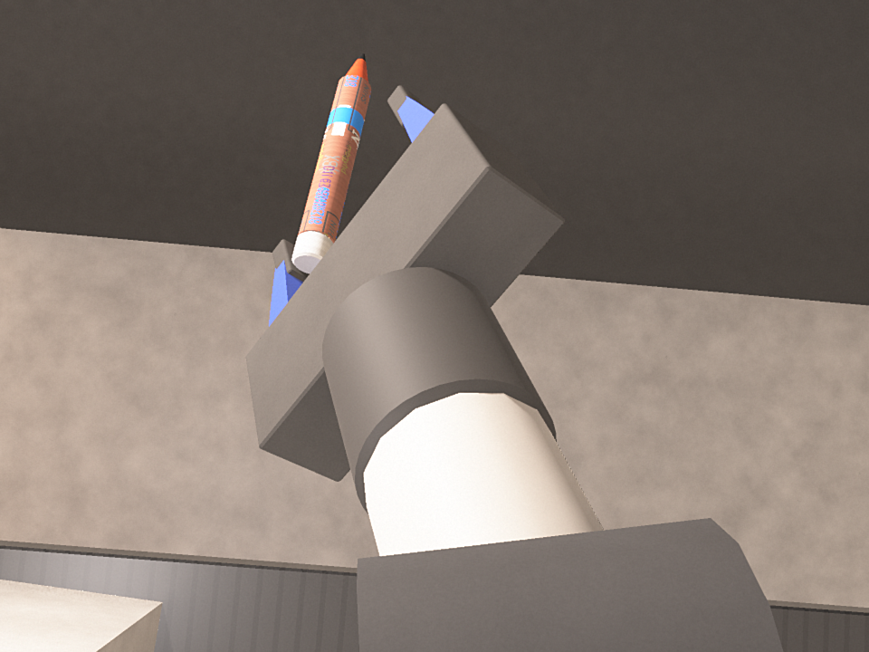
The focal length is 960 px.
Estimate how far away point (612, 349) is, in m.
1.462
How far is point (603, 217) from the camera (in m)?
1.065
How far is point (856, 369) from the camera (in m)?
1.475
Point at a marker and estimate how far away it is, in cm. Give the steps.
Position in the image: (333, 168)
Endpoints: (319, 159), (352, 167)
Span in pixels = sqrt((352 - 319)^2 + (167 - 159)^2) = 34 px
Actual span: about 1.4 cm
Distance = focal length * actual span / span in pixels = 960 * 1.4 / 34 = 39.5 cm
